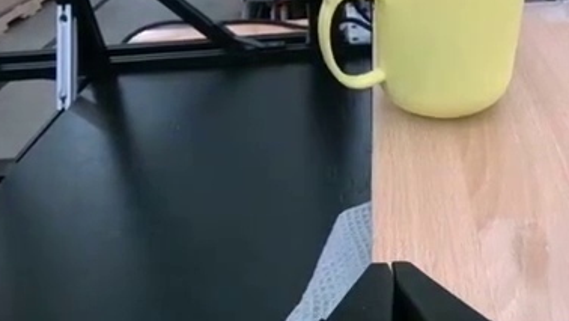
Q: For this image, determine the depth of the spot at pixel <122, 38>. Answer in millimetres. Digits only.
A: 912
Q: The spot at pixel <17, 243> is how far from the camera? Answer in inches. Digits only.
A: 18.7
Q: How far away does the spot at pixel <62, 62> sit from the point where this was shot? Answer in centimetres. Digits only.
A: 72.4
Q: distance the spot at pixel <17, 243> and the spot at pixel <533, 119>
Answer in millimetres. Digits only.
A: 454
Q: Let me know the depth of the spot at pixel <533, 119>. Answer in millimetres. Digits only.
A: 280
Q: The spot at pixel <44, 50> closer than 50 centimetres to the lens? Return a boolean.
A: false
